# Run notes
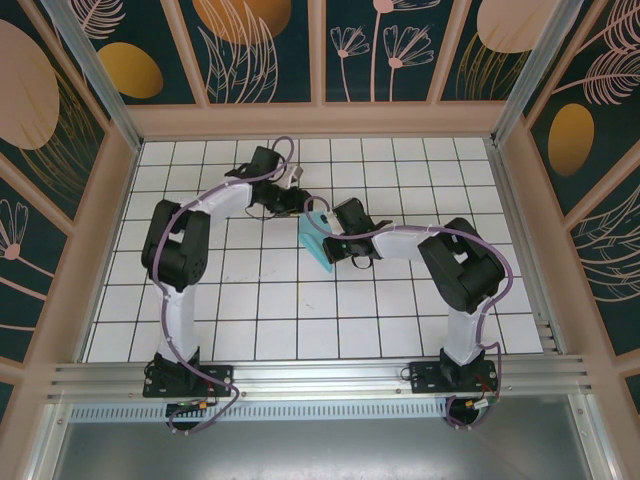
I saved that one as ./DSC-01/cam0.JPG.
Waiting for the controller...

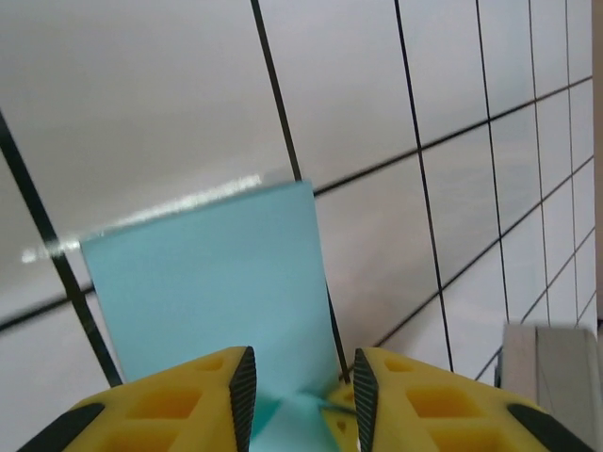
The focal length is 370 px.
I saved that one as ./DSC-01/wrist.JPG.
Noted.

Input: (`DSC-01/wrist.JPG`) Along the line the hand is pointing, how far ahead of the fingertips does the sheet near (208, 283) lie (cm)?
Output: ~5.4 cm
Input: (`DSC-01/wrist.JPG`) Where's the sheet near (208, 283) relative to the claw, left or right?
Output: Left
